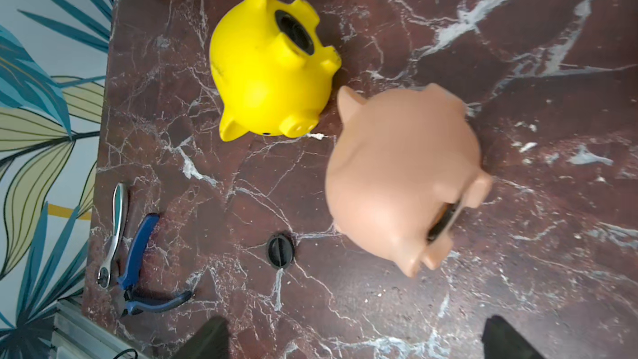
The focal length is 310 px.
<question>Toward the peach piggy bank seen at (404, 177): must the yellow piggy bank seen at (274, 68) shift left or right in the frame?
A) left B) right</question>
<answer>B</answer>
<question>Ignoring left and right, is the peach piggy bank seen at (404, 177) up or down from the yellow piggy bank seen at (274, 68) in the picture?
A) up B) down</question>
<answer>B</answer>
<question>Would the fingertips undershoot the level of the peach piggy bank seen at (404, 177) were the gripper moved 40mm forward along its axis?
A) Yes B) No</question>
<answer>A</answer>
